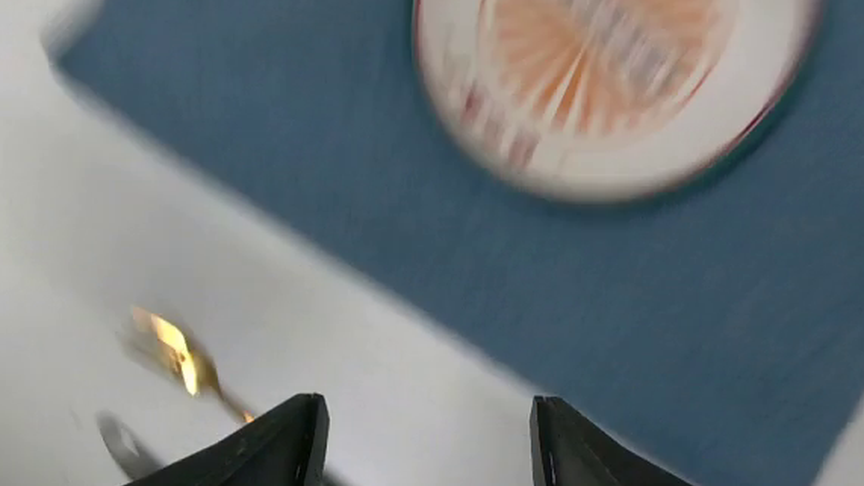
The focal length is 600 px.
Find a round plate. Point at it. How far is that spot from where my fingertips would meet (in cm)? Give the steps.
Where the fingertips would meet: at (425, 409), depth ≈ 14.9 cm
Round plate: at (589, 87), depth ≈ 28.8 cm
Forward = object depth − fingertip depth = 28.8 − 14.9 = 13.9 cm
Right of the fingertips ≈ 7.4 cm
Down from the fingertips ≈ -13.9 cm
Straight-line distance = √(forward² + right² + down²) = √(13.9² + 7.4² + (-13.9)²) = 21.0 cm
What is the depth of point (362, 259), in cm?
31.2
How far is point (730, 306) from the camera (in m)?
0.284
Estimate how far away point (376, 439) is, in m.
0.320
